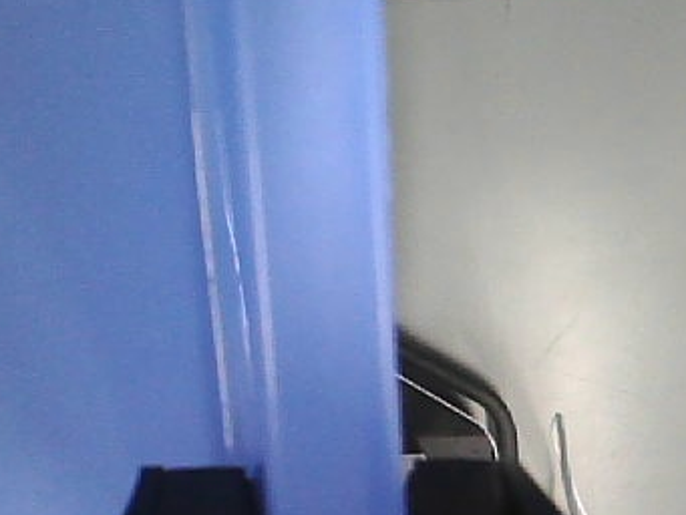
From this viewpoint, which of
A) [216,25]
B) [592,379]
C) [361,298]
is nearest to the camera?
[361,298]

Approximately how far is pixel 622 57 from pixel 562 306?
0.871ft

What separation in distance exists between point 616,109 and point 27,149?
2.993ft

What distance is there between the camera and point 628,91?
3.338 feet

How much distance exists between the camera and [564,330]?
1.024 metres

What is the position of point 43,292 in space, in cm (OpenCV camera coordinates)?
(-5.7, 0.7, 18.5)

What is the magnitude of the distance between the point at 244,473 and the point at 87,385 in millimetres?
90

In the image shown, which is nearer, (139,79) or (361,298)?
(361,298)

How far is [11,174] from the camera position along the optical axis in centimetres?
18.2

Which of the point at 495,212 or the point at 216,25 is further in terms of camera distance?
the point at 495,212

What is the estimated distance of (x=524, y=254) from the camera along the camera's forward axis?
3.383 ft

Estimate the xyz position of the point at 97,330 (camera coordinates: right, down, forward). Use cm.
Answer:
(-4.7, 1.4, 18.5)

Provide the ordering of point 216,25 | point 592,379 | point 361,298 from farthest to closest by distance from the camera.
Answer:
point 592,379 > point 216,25 > point 361,298

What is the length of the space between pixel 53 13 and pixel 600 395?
0.920 m

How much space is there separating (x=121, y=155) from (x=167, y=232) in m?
0.017

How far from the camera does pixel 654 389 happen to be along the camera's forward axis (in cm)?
101.5

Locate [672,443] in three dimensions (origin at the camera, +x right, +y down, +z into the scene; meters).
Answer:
(0.339, 0.192, 1.011)

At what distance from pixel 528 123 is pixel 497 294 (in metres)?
0.185

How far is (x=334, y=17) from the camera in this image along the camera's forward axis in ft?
0.345

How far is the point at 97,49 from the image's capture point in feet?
0.594

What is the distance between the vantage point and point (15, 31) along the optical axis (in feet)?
0.593

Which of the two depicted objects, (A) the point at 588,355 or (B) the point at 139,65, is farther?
(A) the point at 588,355

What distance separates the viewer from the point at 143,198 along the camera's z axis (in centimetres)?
18.3
